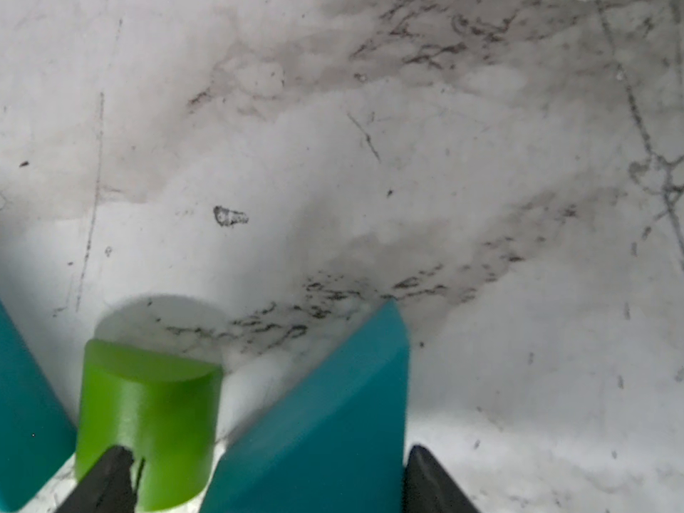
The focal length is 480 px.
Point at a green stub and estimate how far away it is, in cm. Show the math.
Location: (150, 397)
Edge pixels: (79, 420), (214, 436)
Span in pixels = √((214 − 79)² + (436 − 420)²) = 136 px
Actual span ≈ 3.2 cm
Distance = focal length × actual span / span in pixels = 480 × 3.2 / 136 = 11.3 cm
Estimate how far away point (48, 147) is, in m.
0.126
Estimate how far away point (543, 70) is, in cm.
10.8
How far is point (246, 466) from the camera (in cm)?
10.0
